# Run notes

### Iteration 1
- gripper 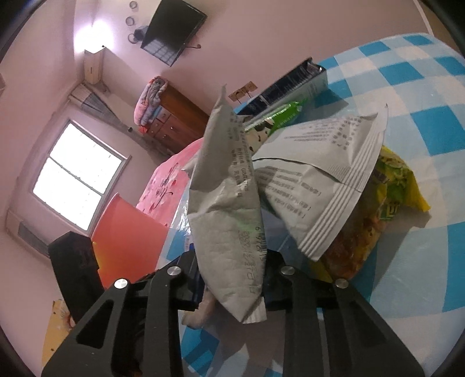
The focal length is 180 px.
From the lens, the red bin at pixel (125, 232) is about 26.7 cm away.
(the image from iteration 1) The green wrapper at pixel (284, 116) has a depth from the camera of 17.9 cm.

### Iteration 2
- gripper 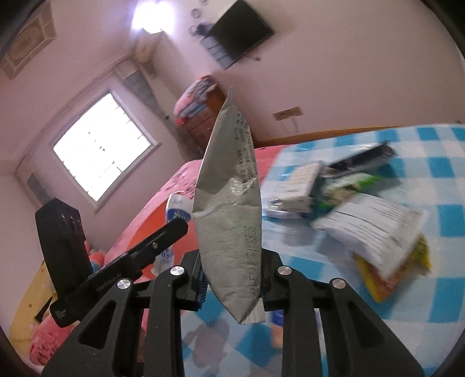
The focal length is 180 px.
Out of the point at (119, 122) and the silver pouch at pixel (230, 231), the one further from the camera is the point at (119, 122).
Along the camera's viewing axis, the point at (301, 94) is 132.5 cm out.
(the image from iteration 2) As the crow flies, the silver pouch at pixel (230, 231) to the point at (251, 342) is 21.4 cm.
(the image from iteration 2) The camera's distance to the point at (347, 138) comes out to 37.3 cm.

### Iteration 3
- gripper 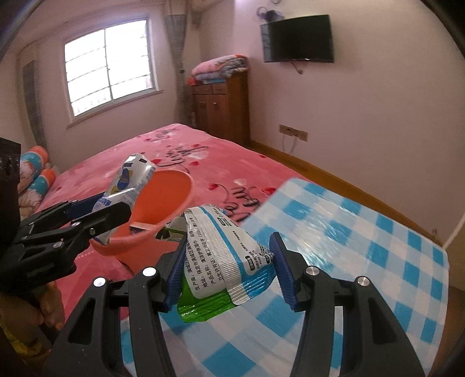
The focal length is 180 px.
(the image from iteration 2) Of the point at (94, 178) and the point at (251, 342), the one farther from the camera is the point at (94, 178).
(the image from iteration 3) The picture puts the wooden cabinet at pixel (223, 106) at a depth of 189.5 cm.
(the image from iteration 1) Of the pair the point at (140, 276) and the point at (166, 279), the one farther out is the point at (140, 276).
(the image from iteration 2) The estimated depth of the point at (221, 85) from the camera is 184.4 cm.
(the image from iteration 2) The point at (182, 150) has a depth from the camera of 287.7 cm.
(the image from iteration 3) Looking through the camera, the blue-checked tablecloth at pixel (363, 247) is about 29.9 cm away.
